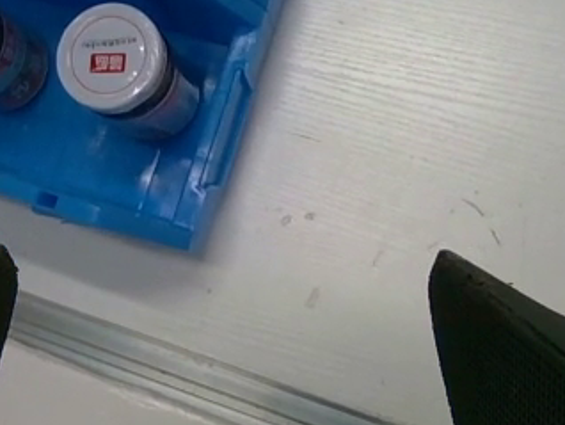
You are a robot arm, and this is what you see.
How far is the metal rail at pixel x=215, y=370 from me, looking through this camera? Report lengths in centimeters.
Approx. 45.1 cm
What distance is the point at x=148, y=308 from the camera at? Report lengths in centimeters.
Approx. 46.1 cm
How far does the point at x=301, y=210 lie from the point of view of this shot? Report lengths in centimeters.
Approx. 45.2 cm
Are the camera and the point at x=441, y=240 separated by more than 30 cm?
Yes
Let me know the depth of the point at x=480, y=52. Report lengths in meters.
Approx. 0.445 m
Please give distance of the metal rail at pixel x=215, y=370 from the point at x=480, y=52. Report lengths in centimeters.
Approx. 26.5 cm
